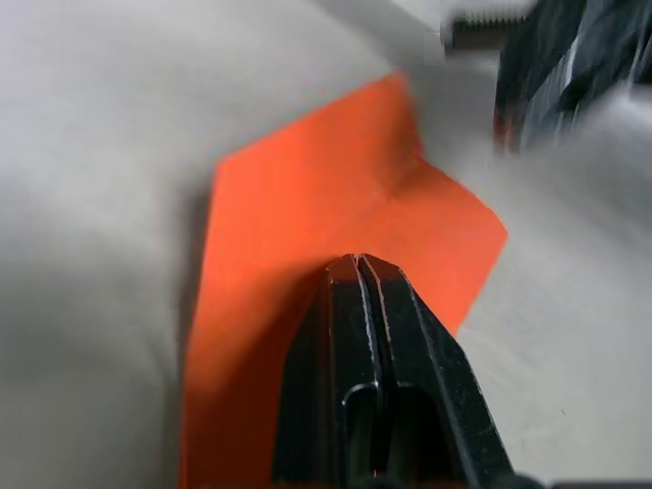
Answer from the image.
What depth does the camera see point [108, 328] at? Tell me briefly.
It's 3.1 in away.
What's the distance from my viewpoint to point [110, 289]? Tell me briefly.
It's about 3.2 in away.
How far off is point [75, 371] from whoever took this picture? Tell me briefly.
Estimated at 2.9 in.
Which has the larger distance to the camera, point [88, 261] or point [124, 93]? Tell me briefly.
It's point [124, 93].
